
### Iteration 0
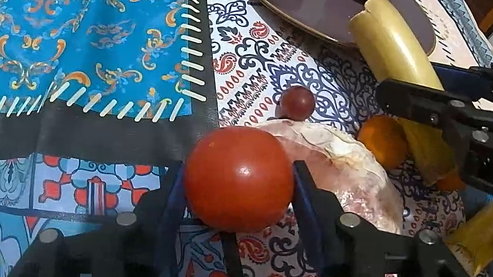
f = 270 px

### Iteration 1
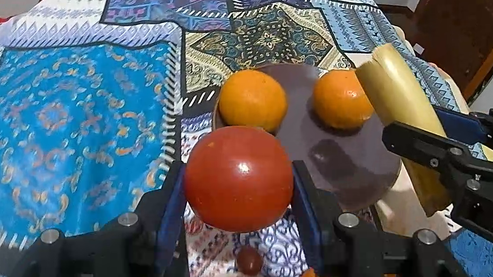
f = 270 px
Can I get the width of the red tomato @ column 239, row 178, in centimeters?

4.3 cm

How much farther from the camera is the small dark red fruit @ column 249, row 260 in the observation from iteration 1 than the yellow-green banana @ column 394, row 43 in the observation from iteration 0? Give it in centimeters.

3.5 cm

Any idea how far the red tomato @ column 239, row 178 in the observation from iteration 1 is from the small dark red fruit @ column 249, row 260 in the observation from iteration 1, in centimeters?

11.1 cm

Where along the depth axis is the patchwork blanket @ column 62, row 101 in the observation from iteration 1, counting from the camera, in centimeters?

22.5 cm

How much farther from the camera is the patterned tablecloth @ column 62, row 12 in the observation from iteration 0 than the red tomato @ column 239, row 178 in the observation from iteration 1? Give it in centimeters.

6.0 cm

